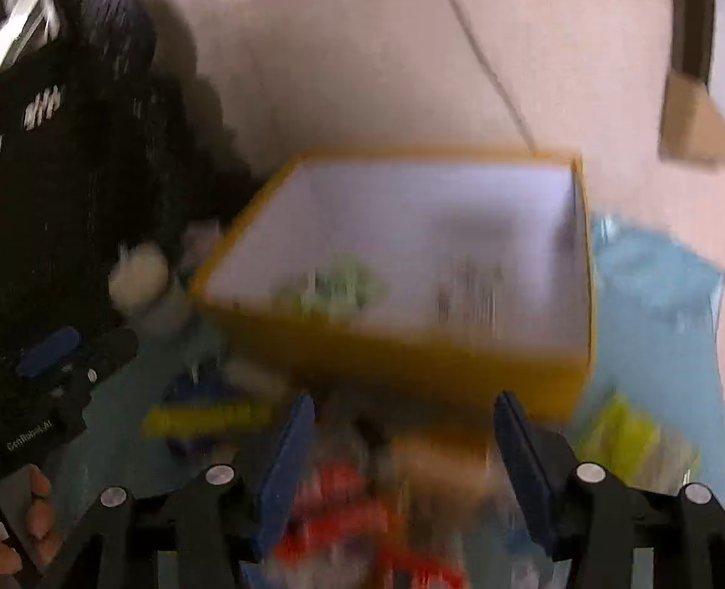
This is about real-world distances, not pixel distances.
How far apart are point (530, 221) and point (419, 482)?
0.985 feet

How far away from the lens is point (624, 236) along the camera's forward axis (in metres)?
0.359

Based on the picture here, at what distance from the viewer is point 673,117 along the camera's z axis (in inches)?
10.21

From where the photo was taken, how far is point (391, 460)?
0.221 metres

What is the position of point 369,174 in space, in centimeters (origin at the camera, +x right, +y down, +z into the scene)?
(0.6, -13.7, 42.9)

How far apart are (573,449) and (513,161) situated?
0.891 feet

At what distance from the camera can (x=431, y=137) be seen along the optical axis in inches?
16.77

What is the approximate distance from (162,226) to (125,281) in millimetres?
180

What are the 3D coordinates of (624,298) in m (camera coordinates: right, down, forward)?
(0.266, 0.003, 0.330)

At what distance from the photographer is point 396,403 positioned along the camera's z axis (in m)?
0.316

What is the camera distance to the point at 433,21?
12.45 inches

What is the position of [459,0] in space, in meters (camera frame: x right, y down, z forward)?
(0.085, -0.290, 0.289)

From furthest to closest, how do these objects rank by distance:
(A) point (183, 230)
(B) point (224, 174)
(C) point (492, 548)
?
(A) point (183, 230)
(B) point (224, 174)
(C) point (492, 548)

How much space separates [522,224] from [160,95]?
1.547 feet

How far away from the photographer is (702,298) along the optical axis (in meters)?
0.289

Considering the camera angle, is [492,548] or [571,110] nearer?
[492,548]

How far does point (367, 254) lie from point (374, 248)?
0.041 feet

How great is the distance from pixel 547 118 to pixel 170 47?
1.690 feet

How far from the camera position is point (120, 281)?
386mm

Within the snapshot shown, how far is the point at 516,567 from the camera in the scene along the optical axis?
0.693 feet

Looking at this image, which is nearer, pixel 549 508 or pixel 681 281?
pixel 549 508

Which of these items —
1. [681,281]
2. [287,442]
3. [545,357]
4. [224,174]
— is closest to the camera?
[287,442]

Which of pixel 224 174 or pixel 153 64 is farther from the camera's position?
pixel 224 174
